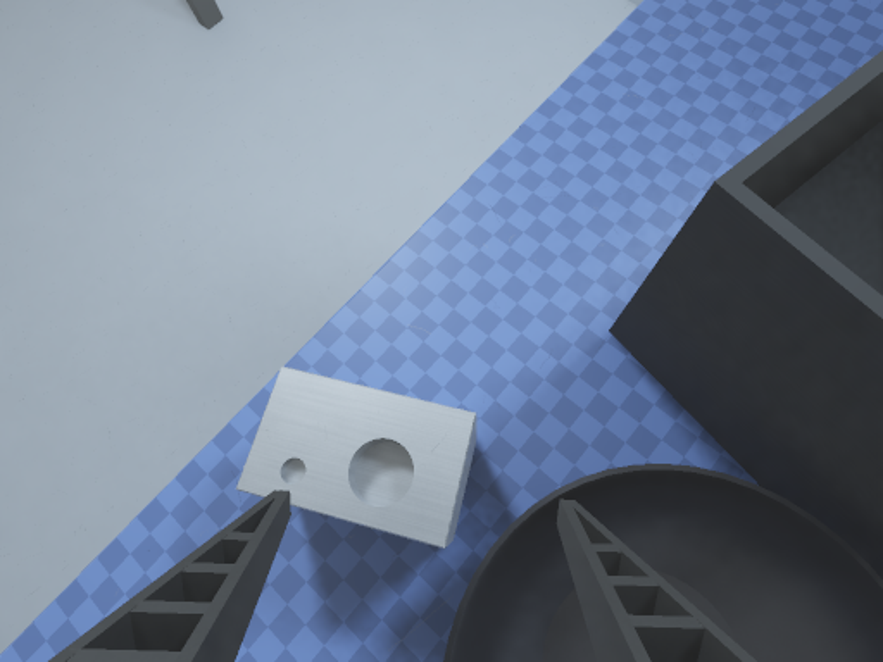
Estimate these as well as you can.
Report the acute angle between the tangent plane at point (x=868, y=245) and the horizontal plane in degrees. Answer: 0°
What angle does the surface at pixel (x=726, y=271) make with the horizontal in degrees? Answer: 90°
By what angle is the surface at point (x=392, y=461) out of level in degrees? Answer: 0°
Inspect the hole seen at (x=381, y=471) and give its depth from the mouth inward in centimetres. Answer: 1.1cm
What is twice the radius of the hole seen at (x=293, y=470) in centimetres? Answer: 0.9cm
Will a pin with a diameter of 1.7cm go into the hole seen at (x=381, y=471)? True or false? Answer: True
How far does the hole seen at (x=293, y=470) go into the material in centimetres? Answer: 0.5cm
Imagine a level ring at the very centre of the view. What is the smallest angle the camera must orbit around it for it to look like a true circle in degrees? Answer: 20°
